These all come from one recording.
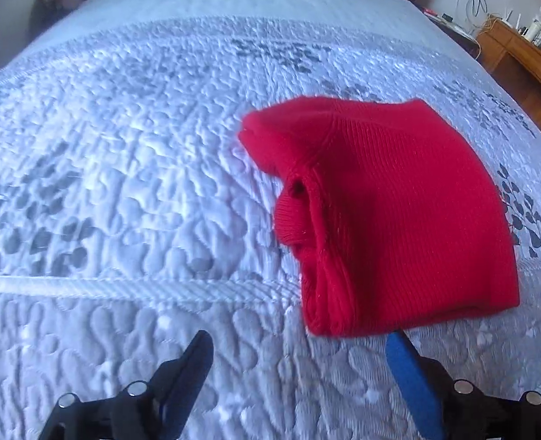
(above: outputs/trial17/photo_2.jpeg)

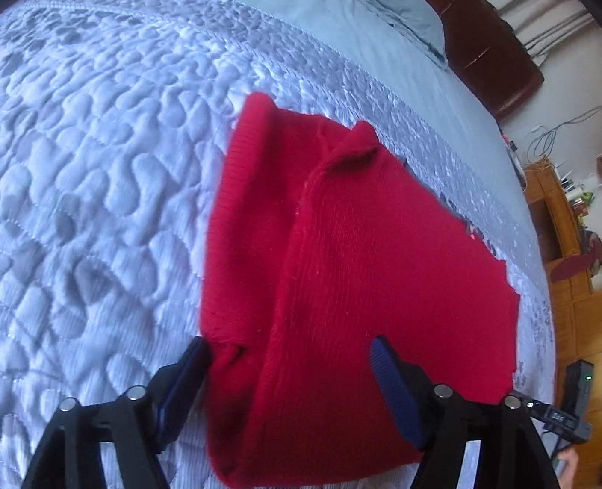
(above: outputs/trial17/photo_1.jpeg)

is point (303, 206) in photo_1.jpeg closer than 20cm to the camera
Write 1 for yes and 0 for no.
1
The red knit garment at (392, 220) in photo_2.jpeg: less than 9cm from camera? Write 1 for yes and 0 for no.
0
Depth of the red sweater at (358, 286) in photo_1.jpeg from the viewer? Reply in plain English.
The distance from the camera to the red sweater at (358, 286) in photo_1.jpeg is 15.0cm.
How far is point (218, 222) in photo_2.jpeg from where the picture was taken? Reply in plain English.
Point (218, 222) in photo_2.jpeg is at a depth of 20.8cm.
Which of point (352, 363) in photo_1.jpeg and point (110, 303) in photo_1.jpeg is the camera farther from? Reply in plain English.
Checking point (352, 363) in photo_1.jpeg against point (110, 303) in photo_1.jpeg, the farther from the camera turns out to be point (352, 363) in photo_1.jpeg.
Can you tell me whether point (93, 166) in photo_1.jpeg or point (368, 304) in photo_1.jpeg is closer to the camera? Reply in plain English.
Of point (93, 166) in photo_1.jpeg and point (368, 304) in photo_1.jpeg, nearest the camera position is point (93, 166) in photo_1.jpeg.
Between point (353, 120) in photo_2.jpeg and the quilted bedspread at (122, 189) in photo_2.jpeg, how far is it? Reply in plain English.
As the crow flies, the quilted bedspread at (122, 189) in photo_2.jpeg to point (353, 120) in photo_2.jpeg is 21.2cm.
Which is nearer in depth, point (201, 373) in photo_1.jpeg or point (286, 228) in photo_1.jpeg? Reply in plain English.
Of point (201, 373) in photo_1.jpeg and point (286, 228) in photo_1.jpeg, nearest the camera position is point (201, 373) in photo_1.jpeg.
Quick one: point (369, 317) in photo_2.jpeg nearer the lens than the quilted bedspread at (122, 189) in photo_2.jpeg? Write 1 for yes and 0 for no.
1
